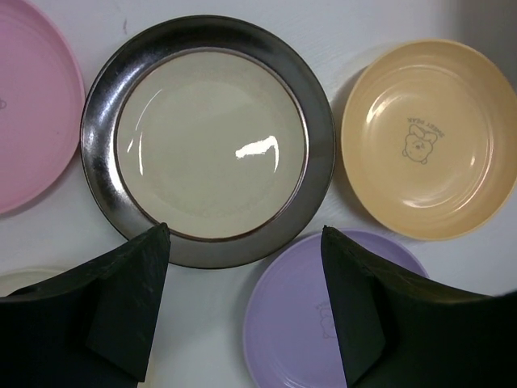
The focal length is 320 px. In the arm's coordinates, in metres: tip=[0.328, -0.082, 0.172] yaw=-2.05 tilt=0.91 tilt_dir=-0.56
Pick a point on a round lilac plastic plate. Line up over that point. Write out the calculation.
Round lilac plastic plate: at (292, 347)
Where the gripper would land: (237, 219)
Error right in the picture ≈ 0.053 m
Error up in the picture ≈ -0.129 m
Picture right, in the arm's axes = (cos(yaw), sin(yaw)) = (cos(-2.05), sin(-2.05)) = (-0.461, -0.887)
Picture up, in the arm's axes = (-sin(yaw), cos(yaw)) = (0.887, -0.461)
Move = error right * picture right + error up * picture up = 0.053 * (-0.461, -0.887) + (-0.129) * (0.887, -0.461) = (-0.139, 0.012) m
Target = tip + move = (0.328, -0.082) + (-0.139, 0.012) = (0.189, -0.070) m
Length of the move = sqrt((-0.139)^2 + 0.012^2) = 0.140 m
Lined up to begin with (within 0.02 m)? 0.140 >= 0.02, so no
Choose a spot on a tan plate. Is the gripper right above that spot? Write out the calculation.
Tan plate: at (430, 131)
Where the gripper would land: (237, 219)
Error right in the picture ≈ 0.203 m
Error up in the picture ≈ 0.089 m
Picture right, in the arm's axes = (cos(yaw), sin(yaw)) = (cos(-2.05), sin(-2.05)) = (-0.461, -0.887)
Picture up, in the arm's axes = (-sin(yaw), cos(yaw)) = (0.887, -0.461)
Move = error right * picture right + error up * picture up = 0.203 * (-0.461, -0.887) + 0.089 * (0.887, -0.461) = (-0.015, -0.221) m
Target = tip + move = (0.328, -0.082) + (-0.015, -0.221) = (0.313, -0.303) m
Length of the move = sqrt((-0.015)^2 + (-0.221)^2) = 0.222 m
Lined up (within 0.02 m)? 0.222 >= 0.02, so no
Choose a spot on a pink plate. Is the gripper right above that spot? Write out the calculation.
Pink plate: at (42, 88)
Where the gripper would land: (237, 219)
Error right in the picture ≈ -0.175 m
Error up in the picture ≈ 0.121 m
Picture right, in the arm's axes = (cos(yaw), sin(yaw)) = (cos(-2.05), sin(-2.05)) = (-0.461, -0.887)
Picture up, in the arm's axes = (-sin(yaw), cos(yaw)) = (0.887, -0.461)
Move = error right * picture right + error up * picture up = -0.175 * (-0.461, -0.887) + 0.121 * (0.887, -0.461) = (0.188, 0.099) m
Target = tip + move = (0.328, -0.082) + (0.188, 0.099) = (0.516, 0.017) m
Length of the move = sqrt(0.188^2 + 0.099^2) = 0.212 m
Lined up (within 0.02 m)? 0.212 >= 0.02, so no
